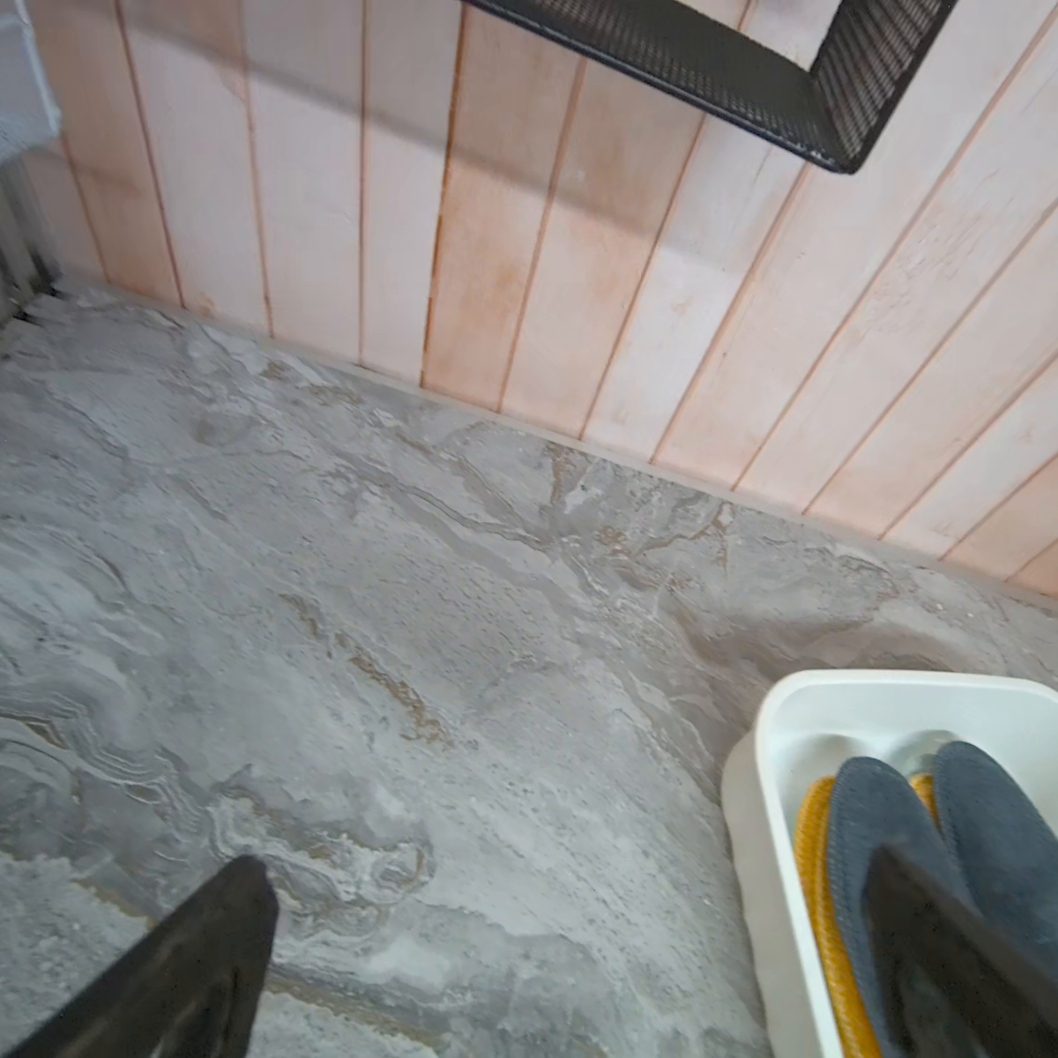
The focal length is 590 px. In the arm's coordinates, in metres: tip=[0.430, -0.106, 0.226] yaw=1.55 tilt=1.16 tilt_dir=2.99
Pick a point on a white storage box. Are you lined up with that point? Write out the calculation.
White storage box: pixel (828, 718)
Where the gripper would land if it went straight down: (429, 984)
Gap right in the image ~ 0.205 m
Gap up in the image ~ 0.118 m
Image right, in the arm's axes = (cos(yaw), sin(yaw)) = (cos(1.55), sin(1.55)) = (0.021, 1.000)
Image up, in the arm's axes = (-sin(yaw), cos(yaw)) = (-1.000, 0.021)
Move = gap right * image right + gap up * image up = 0.205 * (0.021, 1.000) + 0.118 * (-1.000, 0.021) = (-0.114, 0.207) m
New position = tip + move = (0.430, -0.106) + (-0.114, 0.207) = (0.316, 0.101) m
Length of the move = sqrt((-0.114)**2 + 0.207**2) = 0.236 m
Lined up (within 0.02 m)? 0.236 >= 0.02, so no
